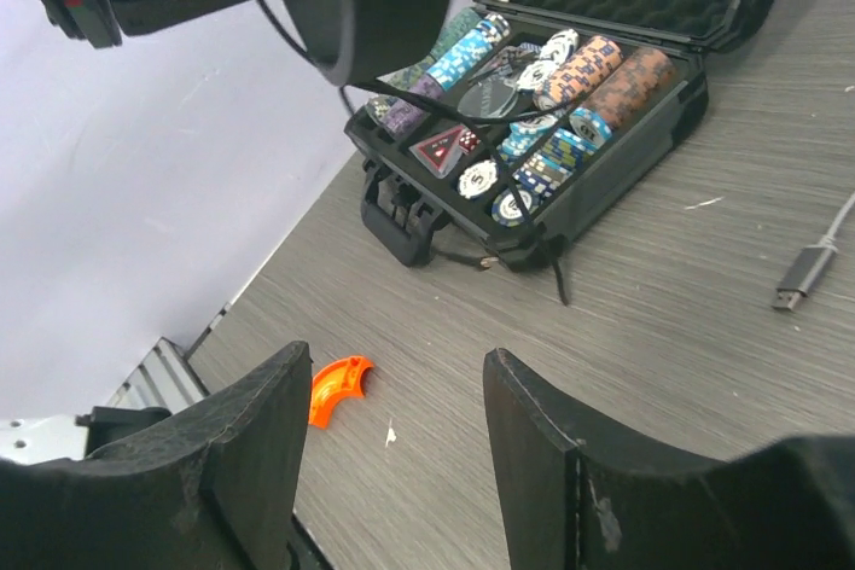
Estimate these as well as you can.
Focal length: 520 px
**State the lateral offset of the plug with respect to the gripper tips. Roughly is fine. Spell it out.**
right two hundred forty-three millimetres

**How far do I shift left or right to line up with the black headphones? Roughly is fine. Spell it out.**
left six millimetres

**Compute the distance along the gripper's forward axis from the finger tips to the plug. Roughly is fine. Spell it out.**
one hundred twenty-seven millimetres

